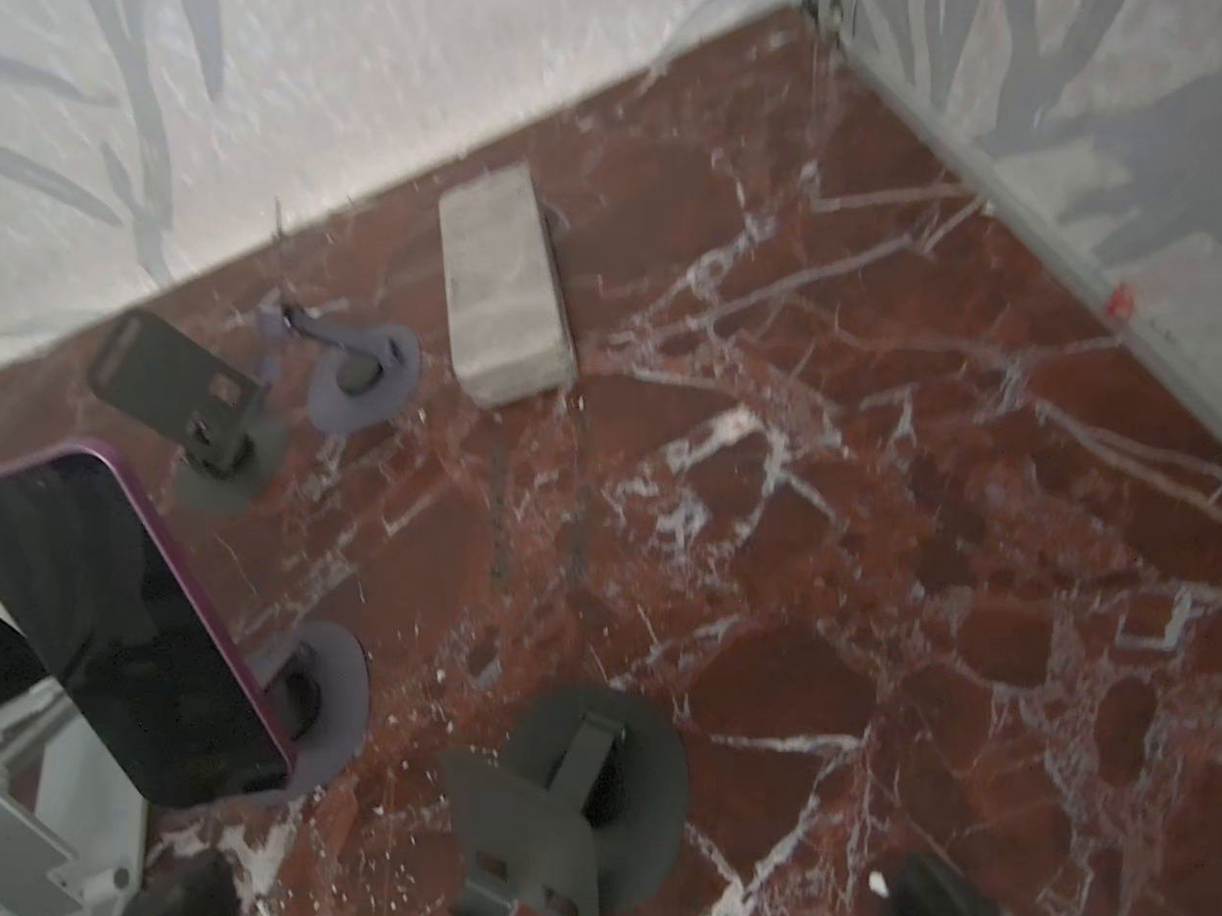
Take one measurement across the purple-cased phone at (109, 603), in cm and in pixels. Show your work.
True size ≈ 14.4 cm
Endpoints: (14, 466), (243, 793)
Size in the image = √((243 - 14)² + (793 - 466)²) = 399 px
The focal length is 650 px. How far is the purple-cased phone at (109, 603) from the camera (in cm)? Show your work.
Distance from the camera = focal length · true size / size in the image = 650 · 14.4 / 399 = 23.5 cm
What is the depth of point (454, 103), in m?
0.543
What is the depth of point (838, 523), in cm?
30.1
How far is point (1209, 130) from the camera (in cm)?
29.6
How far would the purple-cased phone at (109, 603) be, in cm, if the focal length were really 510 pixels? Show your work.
Distance from the camera = focal length · true size / size in the image = 510 · 14.4 / 399 = 18.4 cm
